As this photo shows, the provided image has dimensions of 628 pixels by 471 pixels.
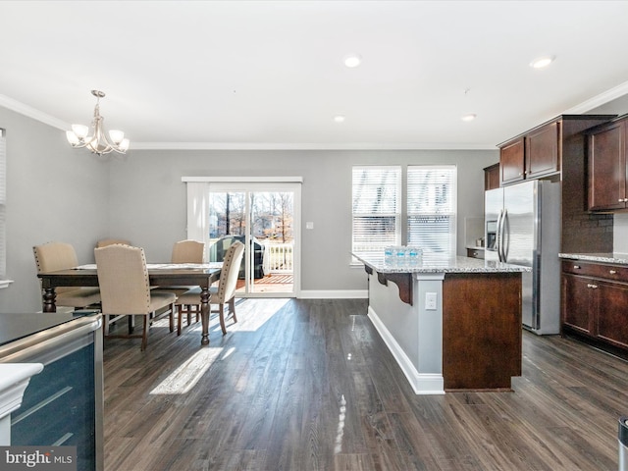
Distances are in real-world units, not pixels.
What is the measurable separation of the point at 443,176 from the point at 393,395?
4.26 meters

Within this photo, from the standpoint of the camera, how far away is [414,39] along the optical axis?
2447 mm

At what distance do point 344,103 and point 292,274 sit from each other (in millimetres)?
2979

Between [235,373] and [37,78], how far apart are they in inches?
135

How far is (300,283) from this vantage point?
17.7ft

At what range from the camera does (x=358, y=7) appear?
209 cm

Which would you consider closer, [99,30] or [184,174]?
[99,30]

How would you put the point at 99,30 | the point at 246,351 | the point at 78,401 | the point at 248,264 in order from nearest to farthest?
the point at 78,401 → the point at 99,30 → the point at 246,351 → the point at 248,264

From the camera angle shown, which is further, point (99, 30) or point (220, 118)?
point (220, 118)

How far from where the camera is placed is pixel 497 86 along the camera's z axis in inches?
128

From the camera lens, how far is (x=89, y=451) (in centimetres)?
109

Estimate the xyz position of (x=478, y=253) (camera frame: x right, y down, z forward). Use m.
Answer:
(2.71, 0.30, 5.15)

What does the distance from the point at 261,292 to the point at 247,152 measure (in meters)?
2.45

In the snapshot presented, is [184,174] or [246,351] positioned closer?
[246,351]

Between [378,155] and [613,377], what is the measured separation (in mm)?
4046

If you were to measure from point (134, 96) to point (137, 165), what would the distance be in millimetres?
2214

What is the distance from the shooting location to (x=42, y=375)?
875 mm

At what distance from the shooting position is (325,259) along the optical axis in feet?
17.8

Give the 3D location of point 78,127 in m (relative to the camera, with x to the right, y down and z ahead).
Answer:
(-2.32, -1.07, 3.08)

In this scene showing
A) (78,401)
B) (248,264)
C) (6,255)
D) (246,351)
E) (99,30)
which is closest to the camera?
(78,401)

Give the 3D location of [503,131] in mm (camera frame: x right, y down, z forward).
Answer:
(2894, -1578, 4754)

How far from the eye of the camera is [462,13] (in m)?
2.14

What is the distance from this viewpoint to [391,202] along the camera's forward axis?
18.0ft
